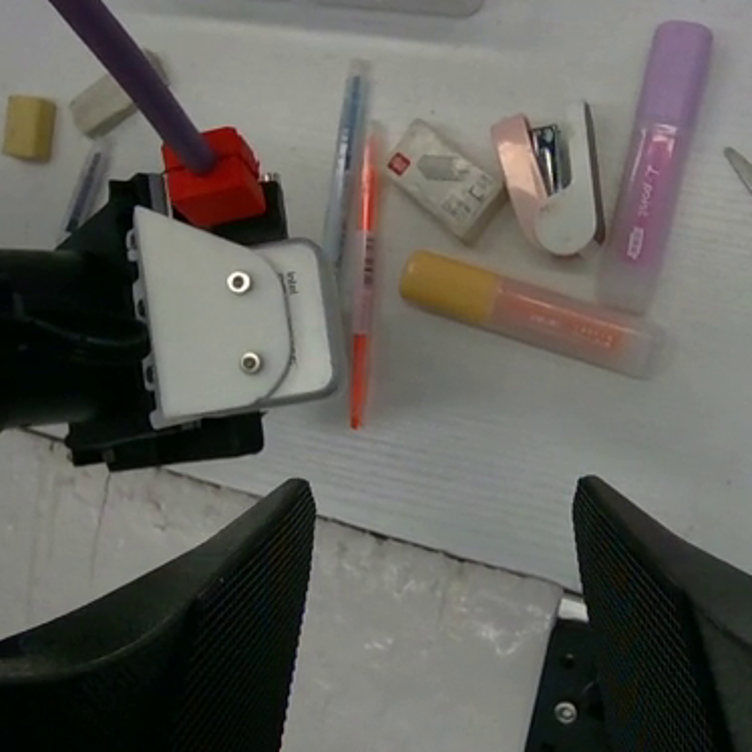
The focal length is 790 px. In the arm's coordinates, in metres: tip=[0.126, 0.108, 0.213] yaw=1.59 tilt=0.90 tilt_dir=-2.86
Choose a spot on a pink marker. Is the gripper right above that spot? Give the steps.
Pink marker: pixel (682, 43)
Spot straight below the gripper: (598, 418)
Gap right in the image ≈ 0.036 m
Gap up in the image ≈ 0.152 m
Image right, in the arm's axes = (cos(yaw), sin(yaw)) = (cos(1.59), sin(1.59)) = (-0.019, 1.000)
Image up, in the arm's axes = (-sin(yaw), cos(yaw)) = (-1.000, -0.019)
Move = gap right × image right + gap up × image up = 0.036 × (-0.019, 1.000) + 0.152 × (-1.000, -0.019) = (-0.153, 0.033) m
Target = tip + move = (0.126, 0.108) + (-0.153, 0.033) = (-0.027, 0.141) m
Length of the move = √((-0.153)² + 0.033²) = 0.157 m
Lined up (within 0.02 m)? 0.157 ≥ 0.02, so no
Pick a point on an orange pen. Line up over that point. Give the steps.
Orange pen: pixel (368, 183)
Spot straight below the gripper: (598, 418)
Gap right in the image ≈ -0.105 m
Gap up in the image ≈ 0.108 m
Image right, in the arm's axes = (cos(yaw), sin(yaw)) = (cos(1.59), sin(1.59)) = (-0.019, 1.000)
Image up, in the arm's axes = (-sin(yaw), cos(yaw)) = (-1.000, -0.019)
Move = gap right × image right + gap up × image up = -0.105 × (-0.019, 1.000) + 0.108 × (-1.000, -0.019) = (-0.106, -0.107) m
Target = tip + move = (0.126, 0.108) + (-0.106, -0.107) = (0.020, 0.001) m
Length of the move = √((-0.106)² + (-0.107)²) = 0.151 m
Lined up already (within 0.02 m)? 0.151 ≥ 0.02, so no
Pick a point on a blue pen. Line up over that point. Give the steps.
Blue pen: pixel (356, 87)
Spot straight below the gripper: (598, 418)
Gap right in the image ≈ -0.112 m
Gap up in the image ≈ 0.154 m
Image right, in the arm's axes = (cos(yaw), sin(yaw)) = (cos(1.59), sin(1.59)) = (-0.019, 1.000)
Image up, in the arm's axes = (-sin(yaw), cos(yaw)) = (-1.000, -0.019)
Move = gap right × image right + gap up × image up = -0.112 × (-0.019, 1.000) + 0.154 × (-1.000, -0.019) = (-0.152, -0.115) m
Target = tip + move = (0.126, 0.108) + (-0.152, -0.115) = (-0.026, -0.007) m
Length of the move = √((-0.152)² + (-0.115)²) = 0.191 m
Lined up already (within 0.02 m)? 0.191 ≥ 0.02, so no
